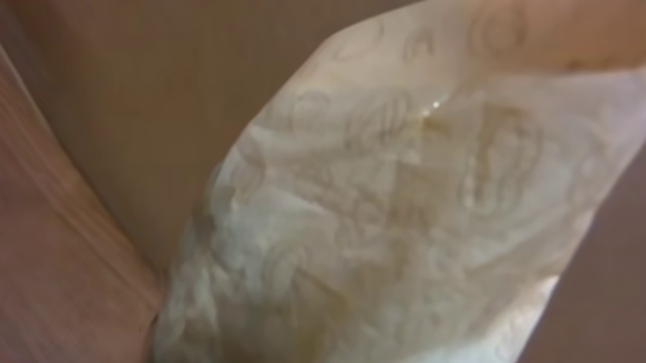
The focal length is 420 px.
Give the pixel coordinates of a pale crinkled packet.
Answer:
(413, 217)

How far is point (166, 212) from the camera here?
0.384 metres

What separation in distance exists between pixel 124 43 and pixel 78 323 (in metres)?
0.241

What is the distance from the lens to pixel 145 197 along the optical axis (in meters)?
0.394

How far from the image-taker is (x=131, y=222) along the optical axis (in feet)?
1.331

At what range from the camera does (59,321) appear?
12.28 inches

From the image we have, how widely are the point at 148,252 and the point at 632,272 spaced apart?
37.4cm

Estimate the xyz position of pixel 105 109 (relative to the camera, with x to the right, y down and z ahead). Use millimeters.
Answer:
(-211, -70, 400)

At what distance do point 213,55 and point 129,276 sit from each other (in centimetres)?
21.1

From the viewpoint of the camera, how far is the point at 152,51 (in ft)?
1.174

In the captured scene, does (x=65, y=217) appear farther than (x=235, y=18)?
Yes

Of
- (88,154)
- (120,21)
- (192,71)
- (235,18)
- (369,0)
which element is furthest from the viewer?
(88,154)

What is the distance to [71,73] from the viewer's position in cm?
41.5

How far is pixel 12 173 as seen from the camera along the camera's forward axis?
36.7 centimetres

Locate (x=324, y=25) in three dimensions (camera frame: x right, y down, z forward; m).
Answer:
(0.001, -0.103, 0.280)

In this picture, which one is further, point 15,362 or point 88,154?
point 88,154

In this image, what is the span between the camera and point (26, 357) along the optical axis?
0.283 m

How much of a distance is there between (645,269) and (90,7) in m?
0.464
